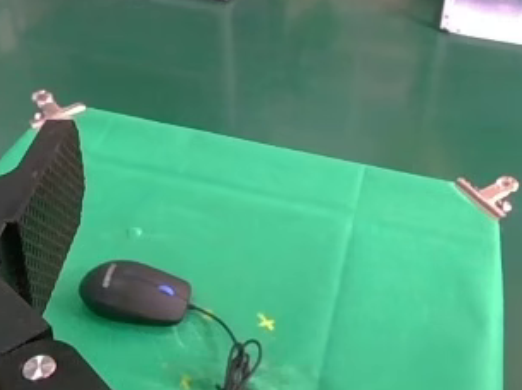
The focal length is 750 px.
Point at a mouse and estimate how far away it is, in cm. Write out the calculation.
Position in the image: (132, 291)
Edges: (128, 321), (142, 263)
Span in pixels = sqrt((142 - 128)**2 + (321 - 263)**2) = 60 px
True span ~ 5.6 cm
Distance = focal length * true span / span in pixels = 750 * 5.6 / 60 = 70.0 cm
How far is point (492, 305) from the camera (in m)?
0.758
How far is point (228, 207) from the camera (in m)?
0.857
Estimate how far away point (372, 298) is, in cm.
75.6
